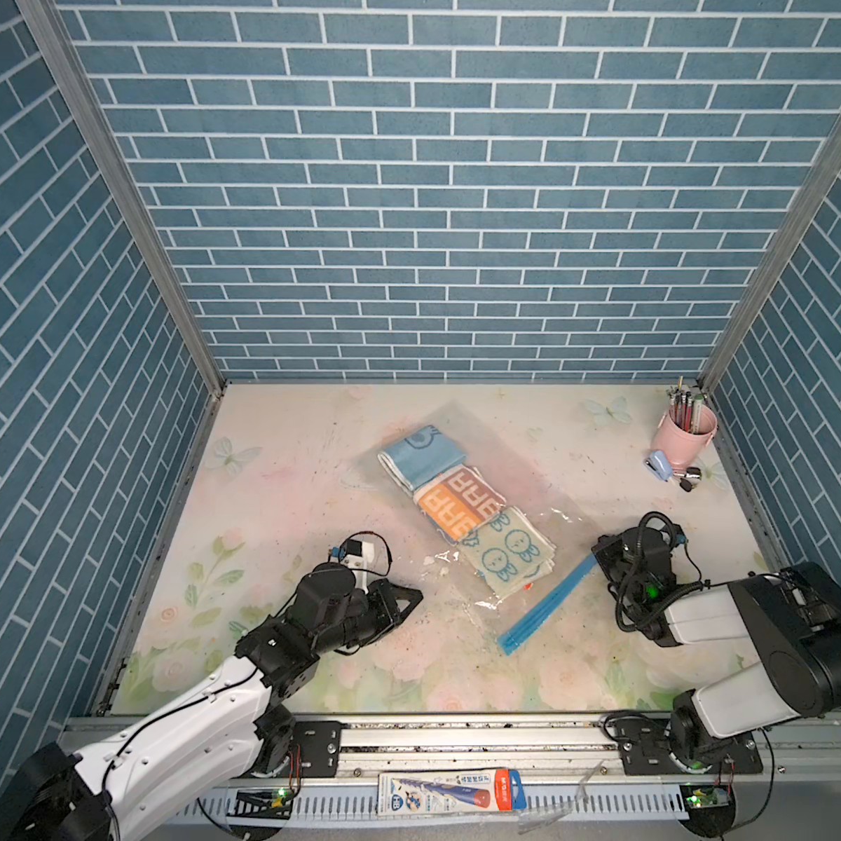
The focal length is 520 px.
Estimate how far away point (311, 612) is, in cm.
62.0
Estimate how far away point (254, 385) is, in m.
1.27
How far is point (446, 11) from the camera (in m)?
0.72
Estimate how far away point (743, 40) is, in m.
0.75
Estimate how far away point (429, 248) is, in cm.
99.7
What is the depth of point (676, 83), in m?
0.79
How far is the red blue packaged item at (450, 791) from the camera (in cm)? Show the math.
Physical span ≈ 20.6 cm
Edges: (376, 794), (524, 788)
Span in the image = sqrt((524 - 376)^2 + (794 - 788)^2) = 148 px
Depth = focal length * physical span / span in the image = 520 * 20.6 / 148 = 72.4 cm
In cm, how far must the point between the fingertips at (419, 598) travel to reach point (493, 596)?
14.3
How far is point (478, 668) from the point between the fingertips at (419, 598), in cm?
15.4
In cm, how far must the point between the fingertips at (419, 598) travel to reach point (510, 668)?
18.9
